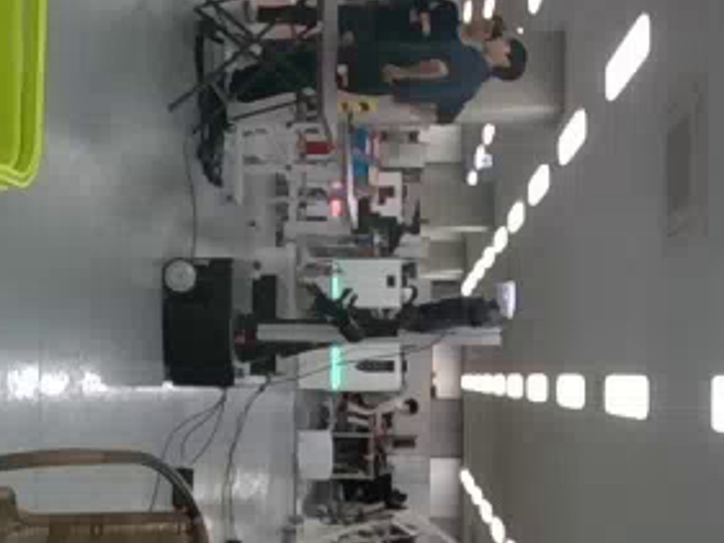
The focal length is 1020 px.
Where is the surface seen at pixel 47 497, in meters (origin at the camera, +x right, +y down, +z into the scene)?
(-0.977, 0.707, 3.064)

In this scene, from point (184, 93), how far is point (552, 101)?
4295mm

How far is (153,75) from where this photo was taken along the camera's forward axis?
14.630 feet

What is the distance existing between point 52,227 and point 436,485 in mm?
6418

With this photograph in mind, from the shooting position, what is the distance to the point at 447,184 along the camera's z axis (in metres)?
8.792

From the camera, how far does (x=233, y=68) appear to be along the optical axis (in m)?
5.576

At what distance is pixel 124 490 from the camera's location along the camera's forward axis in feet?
12.933

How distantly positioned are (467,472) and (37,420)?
257.66 inches

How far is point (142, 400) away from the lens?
13.798 feet

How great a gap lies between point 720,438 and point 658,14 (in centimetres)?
265.0

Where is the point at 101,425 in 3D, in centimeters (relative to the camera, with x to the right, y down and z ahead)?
(-94.8, 56.6, 362.6)

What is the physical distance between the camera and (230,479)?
241.58 inches

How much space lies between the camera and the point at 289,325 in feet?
15.535

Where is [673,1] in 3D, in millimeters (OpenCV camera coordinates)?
(1735, -1505, 5906)

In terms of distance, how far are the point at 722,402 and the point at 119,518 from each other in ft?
12.197

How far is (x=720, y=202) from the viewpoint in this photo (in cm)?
511.3

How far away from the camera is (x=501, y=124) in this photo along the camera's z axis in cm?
853.9
